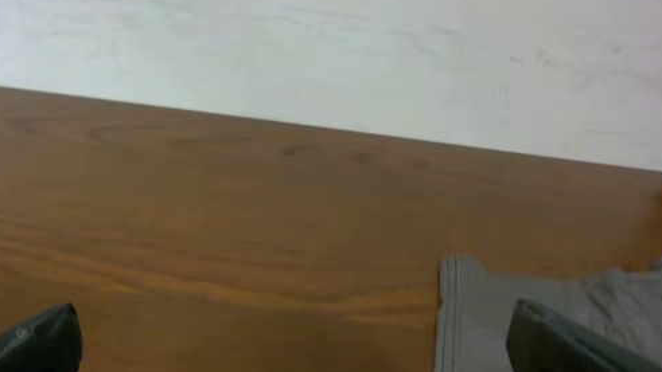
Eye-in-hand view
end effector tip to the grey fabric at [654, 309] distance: 15.8 inches
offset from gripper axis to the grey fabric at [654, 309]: right: 11.7 inches, then down: 6.9 inches
